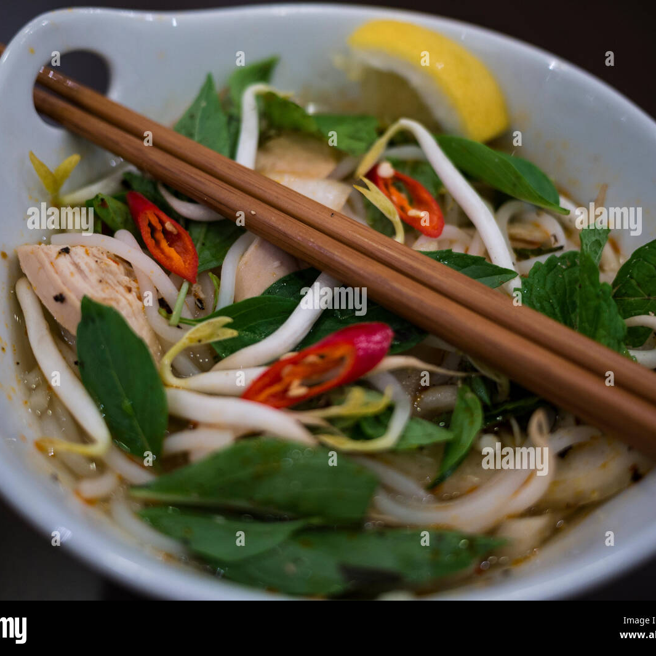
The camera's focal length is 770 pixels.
> The chicken breast slice located at (82, 280) or the lemon wedge located at (436, 75), farther from camera?
lemon wedge
> Longest side of the sliced red chili located at (322, 365) — how long (centimeters)?
3.6
> From this photo, how wide is the lemon wedge located at (436, 75) (centimeters)?
2.5
